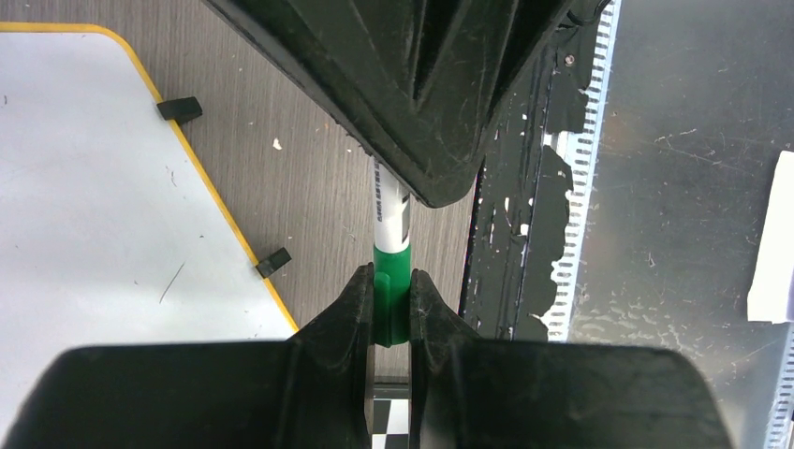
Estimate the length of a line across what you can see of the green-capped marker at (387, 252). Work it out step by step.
True size ≈ 1.0 cm
Endpoints: (374, 253), (411, 252)
Size in pixels = √((411 - 374)² + (253 - 252)²) = 37 px
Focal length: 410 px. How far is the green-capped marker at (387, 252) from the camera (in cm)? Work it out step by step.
Depth = focal length · true size / size in pixels = 410 · 1.0 / 37 = 11.1 cm
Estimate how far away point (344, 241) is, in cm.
37.8
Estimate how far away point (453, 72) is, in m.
0.07
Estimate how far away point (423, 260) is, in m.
0.40
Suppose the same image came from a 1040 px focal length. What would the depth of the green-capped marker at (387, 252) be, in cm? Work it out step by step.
Depth = focal length · true size / size in pixels = 1040 · 1.0 / 37 = 28.1 cm
